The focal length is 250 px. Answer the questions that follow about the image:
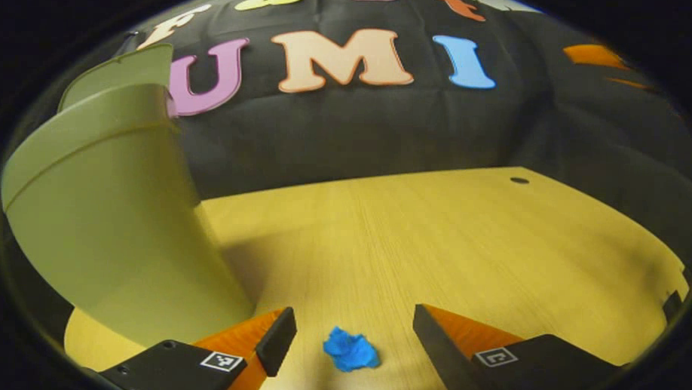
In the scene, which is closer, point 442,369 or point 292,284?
point 442,369

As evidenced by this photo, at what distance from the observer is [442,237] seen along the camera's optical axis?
1.169 ft

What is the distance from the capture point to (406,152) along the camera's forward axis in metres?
0.73

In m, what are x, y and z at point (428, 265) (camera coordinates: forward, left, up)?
(0.295, -0.113, -0.106)

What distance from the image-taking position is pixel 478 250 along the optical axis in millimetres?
307

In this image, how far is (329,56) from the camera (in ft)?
1.81

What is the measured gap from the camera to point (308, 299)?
0.26 meters

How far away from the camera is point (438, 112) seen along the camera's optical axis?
2.146 ft

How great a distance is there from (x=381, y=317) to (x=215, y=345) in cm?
18.3

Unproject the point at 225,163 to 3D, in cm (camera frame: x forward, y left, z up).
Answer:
(71.8, 40.4, 13.0)

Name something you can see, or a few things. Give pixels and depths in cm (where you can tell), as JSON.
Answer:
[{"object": "desk", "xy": [474, 248], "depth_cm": 31.2}, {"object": "blue crumpled paper", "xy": [350, 351]}]

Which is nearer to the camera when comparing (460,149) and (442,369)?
(442,369)

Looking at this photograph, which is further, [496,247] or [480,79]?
[480,79]

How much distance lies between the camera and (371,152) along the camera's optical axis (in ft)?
2.39

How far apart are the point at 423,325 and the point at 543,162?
3.381 ft

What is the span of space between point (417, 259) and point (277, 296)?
201 mm

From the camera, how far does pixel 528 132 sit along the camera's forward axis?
67.6cm

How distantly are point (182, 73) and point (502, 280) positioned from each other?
37.05 inches
